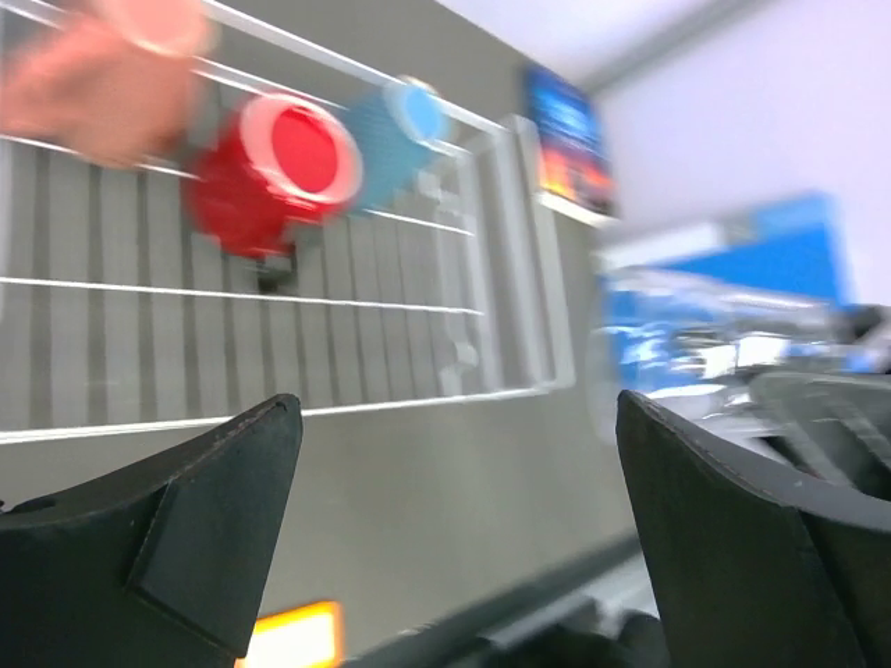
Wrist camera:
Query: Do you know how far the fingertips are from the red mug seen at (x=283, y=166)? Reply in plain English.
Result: The straight-line distance between the gripper tips and the red mug seen at (x=283, y=166) is 23.5 centimetres.
